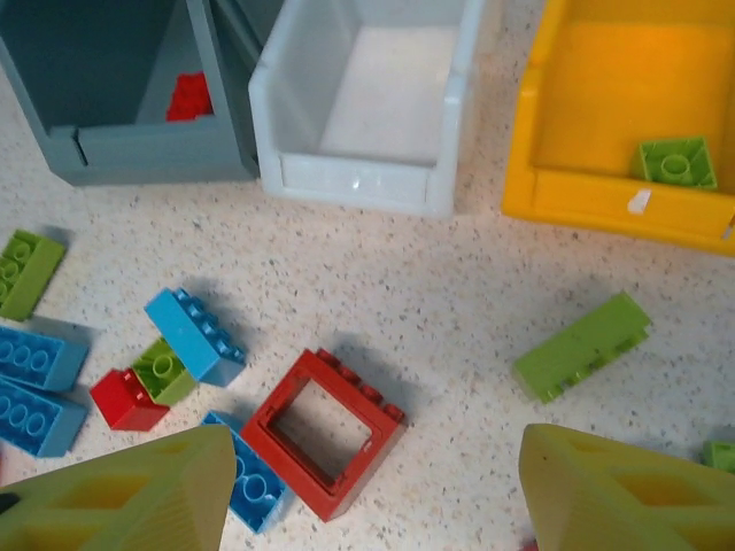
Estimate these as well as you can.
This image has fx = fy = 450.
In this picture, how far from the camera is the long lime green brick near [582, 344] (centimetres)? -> I'd estimate 21.0 centimetres.
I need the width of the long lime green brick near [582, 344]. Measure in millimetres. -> About 24 millimetres across.
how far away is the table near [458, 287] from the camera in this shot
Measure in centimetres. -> 26.5 centimetres from the camera.
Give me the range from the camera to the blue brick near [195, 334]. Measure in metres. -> Looks like 0.259 metres.
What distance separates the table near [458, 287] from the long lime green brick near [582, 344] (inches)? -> Just about 3.0 inches.
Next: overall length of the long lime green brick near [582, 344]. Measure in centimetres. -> Best guess, 6.6 centimetres.
